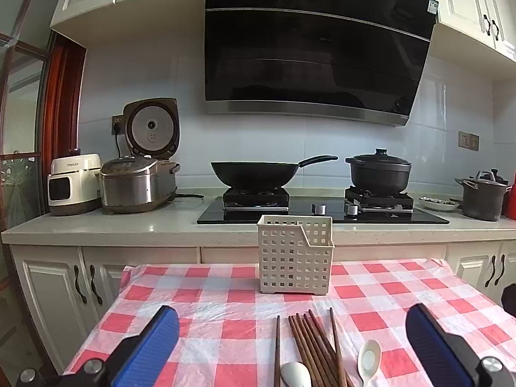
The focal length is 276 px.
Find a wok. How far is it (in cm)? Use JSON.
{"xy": [259, 172], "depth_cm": 82.4}
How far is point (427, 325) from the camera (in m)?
0.095
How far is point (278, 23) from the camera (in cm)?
80.0
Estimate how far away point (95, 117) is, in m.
1.024
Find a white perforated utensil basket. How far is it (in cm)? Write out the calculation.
Position in the image: (294, 254)
Edge pixels: (259, 254), (333, 255)
Apparent size = sqrt((333 - 259)**2 + (255 - 254)**2) = 74 px
Actual size ~ 14.5 cm
Depth = focal length * actual size / apparent size = 276 * 14.5 / 74 = 54.1 cm
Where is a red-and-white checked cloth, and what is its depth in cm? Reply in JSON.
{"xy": [214, 382], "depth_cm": 30.8}
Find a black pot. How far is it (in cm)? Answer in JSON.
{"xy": [378, 170], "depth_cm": 90.0}
